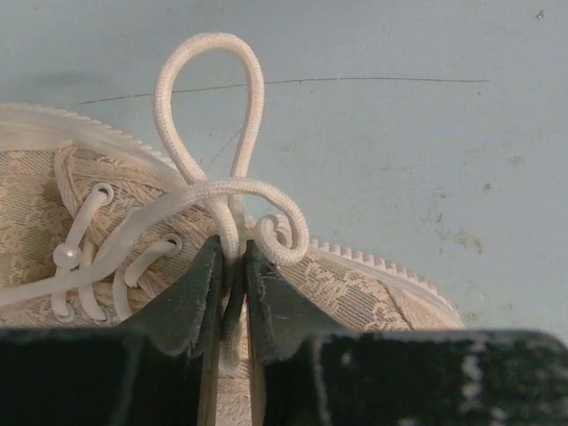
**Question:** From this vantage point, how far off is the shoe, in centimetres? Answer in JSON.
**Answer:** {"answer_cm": 18.1}

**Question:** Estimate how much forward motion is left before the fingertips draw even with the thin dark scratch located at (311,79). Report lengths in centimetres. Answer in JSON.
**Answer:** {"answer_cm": 9.1}

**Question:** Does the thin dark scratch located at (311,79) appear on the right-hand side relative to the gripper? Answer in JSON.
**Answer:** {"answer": true}

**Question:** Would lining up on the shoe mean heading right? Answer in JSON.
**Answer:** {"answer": false}

